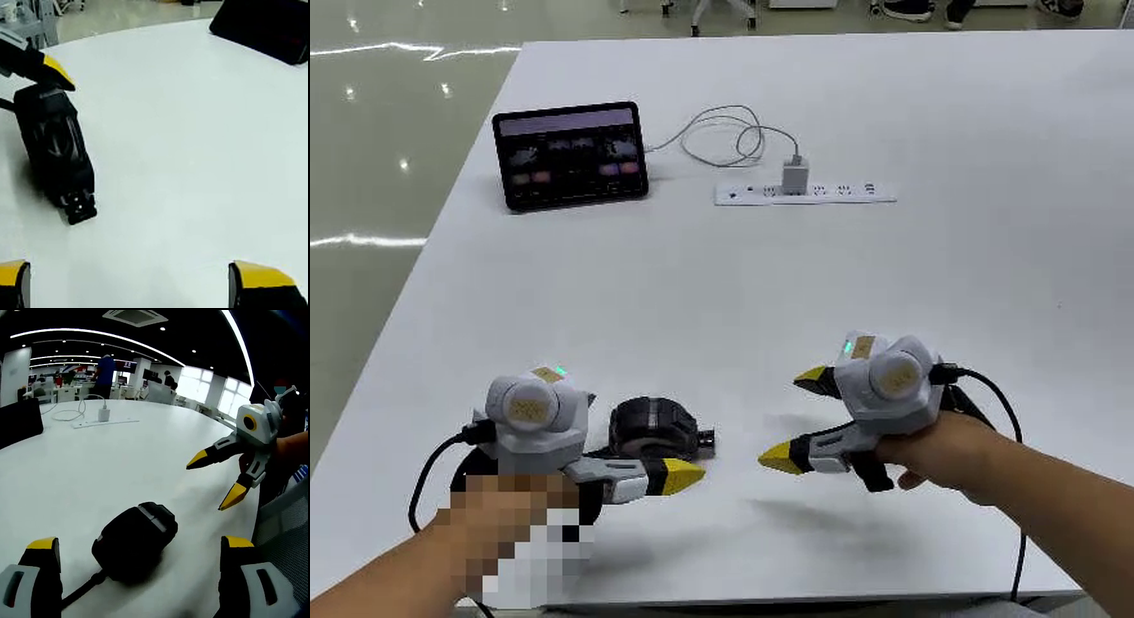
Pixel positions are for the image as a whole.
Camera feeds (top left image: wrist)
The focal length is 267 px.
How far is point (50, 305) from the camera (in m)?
0.149
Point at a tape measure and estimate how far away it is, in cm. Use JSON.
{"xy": [50, 141], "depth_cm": 19.0}
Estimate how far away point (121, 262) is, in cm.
17.5
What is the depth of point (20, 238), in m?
0.193
